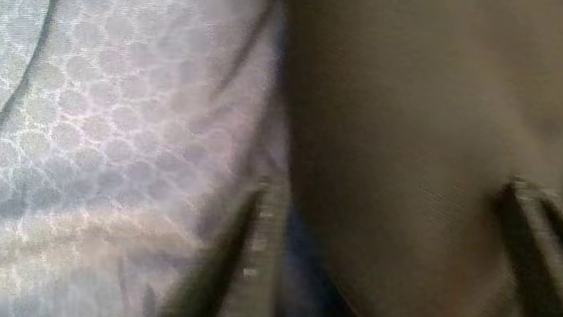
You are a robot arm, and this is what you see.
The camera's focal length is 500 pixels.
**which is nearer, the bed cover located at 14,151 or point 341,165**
Point 341,165

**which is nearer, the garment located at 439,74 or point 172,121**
The garment located at 439,74

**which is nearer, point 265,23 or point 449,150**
Point 449,150

